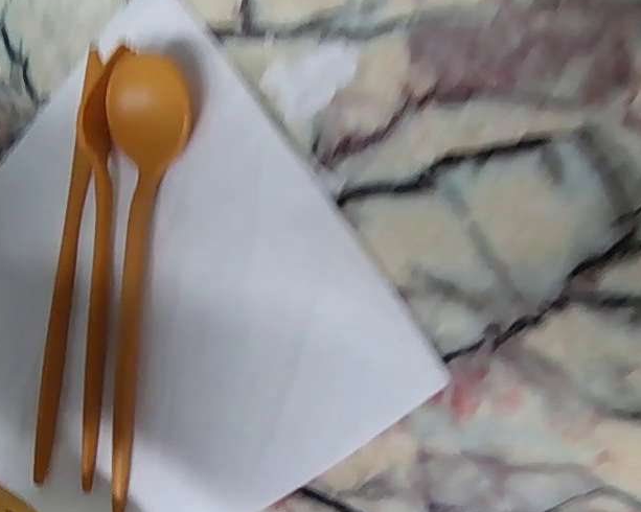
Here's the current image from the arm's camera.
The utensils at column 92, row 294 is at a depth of 26.0 centimetres.
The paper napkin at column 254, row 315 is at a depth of 22.9 centimetres.
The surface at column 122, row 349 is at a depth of 24.9 centimetres.
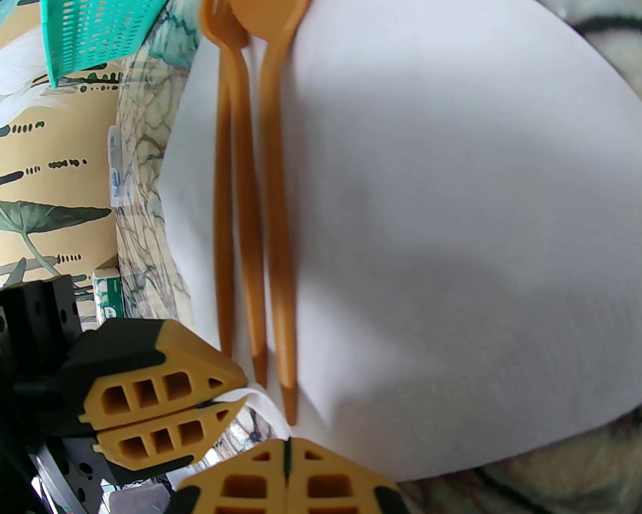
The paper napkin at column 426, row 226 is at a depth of 6.3 centimetres.
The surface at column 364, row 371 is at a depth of 8.2 centimetres.
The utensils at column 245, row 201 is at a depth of 11.0 centimetres.
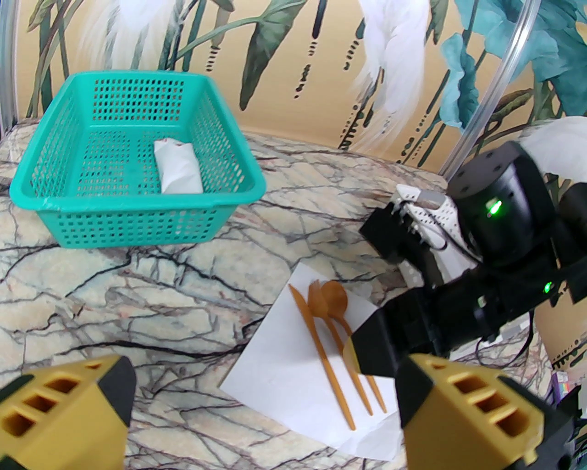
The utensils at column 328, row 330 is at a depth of 32.9 centimetres.
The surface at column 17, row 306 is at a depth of 22.3 centimetres.
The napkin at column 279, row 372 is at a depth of 27.8 centimetres.
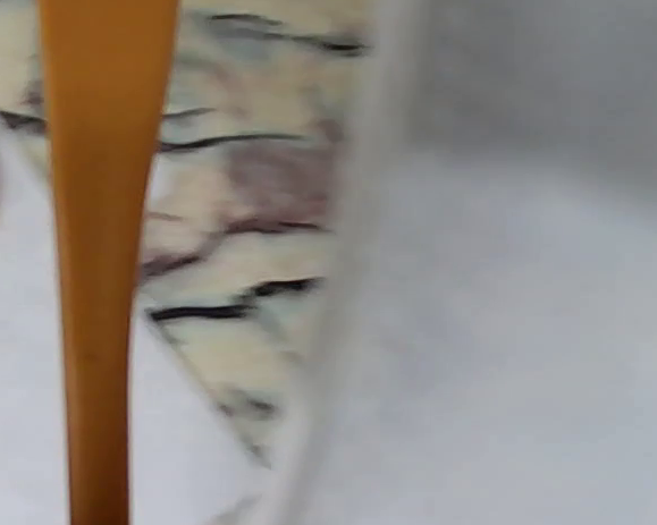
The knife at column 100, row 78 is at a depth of 6.5 centimetres.
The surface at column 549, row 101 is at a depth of 22.6 centimetres.
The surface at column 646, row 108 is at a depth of 22.4 centimetres.
